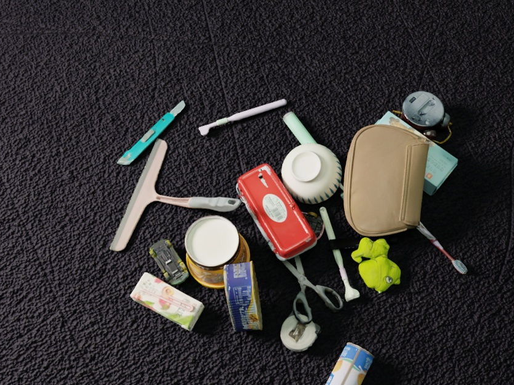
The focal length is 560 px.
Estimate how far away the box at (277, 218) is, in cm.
104.5
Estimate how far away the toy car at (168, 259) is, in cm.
103.7
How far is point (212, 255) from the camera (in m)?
0.949
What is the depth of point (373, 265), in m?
1.017
